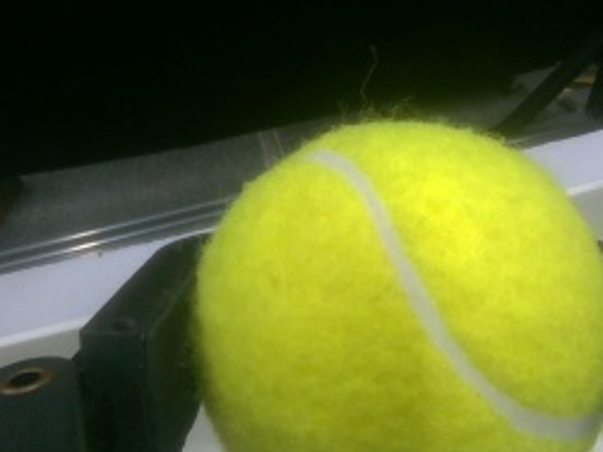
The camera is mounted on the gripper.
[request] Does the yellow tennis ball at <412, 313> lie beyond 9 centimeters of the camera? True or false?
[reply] false
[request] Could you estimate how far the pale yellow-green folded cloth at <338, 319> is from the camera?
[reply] not in the image
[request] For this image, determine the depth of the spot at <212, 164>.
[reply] approx. 135.5 centimeters
